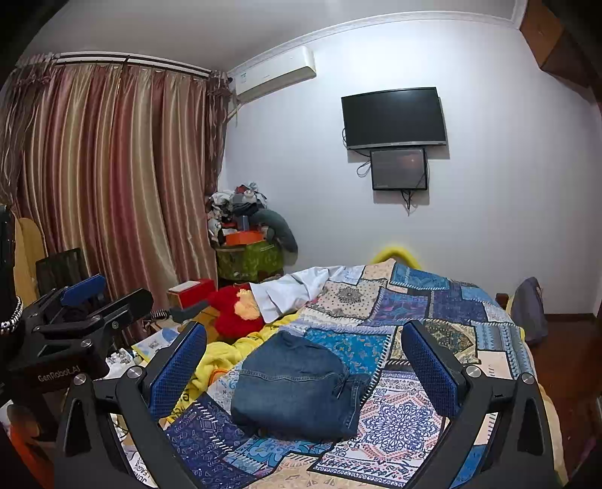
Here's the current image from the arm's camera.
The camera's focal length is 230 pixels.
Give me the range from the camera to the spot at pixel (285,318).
roughly 80cm
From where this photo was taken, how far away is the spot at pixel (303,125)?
roughly 177cm
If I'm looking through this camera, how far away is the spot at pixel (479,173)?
roughly 118cm
